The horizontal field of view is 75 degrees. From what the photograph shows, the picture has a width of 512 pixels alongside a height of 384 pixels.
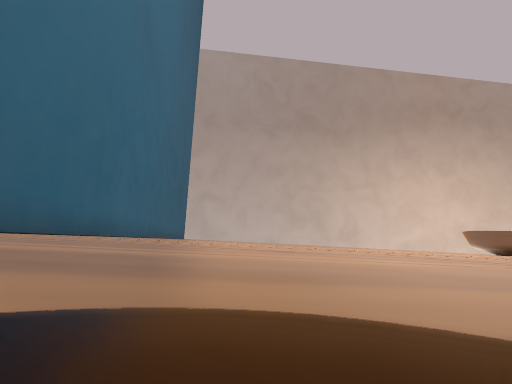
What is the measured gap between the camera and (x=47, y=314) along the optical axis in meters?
0.221

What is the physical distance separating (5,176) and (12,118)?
0.053 m

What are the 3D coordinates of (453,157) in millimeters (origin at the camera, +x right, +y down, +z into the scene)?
(3120, -545, 5315)

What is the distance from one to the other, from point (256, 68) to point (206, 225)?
8.184ft

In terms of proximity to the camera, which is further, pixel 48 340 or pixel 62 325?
pixel 62 325

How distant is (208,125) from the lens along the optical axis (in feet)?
16.153

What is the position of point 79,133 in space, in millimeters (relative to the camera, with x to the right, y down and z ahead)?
(-237, -79, 451)

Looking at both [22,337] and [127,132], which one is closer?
[22,337]

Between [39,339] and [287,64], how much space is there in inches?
215.42

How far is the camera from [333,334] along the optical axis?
20.8 cm

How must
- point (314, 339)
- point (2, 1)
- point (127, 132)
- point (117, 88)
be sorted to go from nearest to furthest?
point (314, 339) < point (2, 1) < point (117, 88) < point (127, 132)

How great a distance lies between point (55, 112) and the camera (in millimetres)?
384

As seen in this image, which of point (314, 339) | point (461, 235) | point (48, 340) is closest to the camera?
point (48, 340)

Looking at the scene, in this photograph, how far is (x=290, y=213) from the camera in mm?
4881

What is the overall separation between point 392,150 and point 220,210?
2.804 m

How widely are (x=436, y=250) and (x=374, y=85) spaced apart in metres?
2.715

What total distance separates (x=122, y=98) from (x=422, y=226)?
5297mm

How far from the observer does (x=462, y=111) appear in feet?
17.882

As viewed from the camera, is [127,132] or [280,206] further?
[280,206]

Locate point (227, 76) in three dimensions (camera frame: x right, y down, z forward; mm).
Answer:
(-429, -1739, 5065)

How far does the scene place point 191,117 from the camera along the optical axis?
77.48 inches

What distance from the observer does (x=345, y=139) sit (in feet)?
16.876

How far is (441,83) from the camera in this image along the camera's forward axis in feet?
17.974
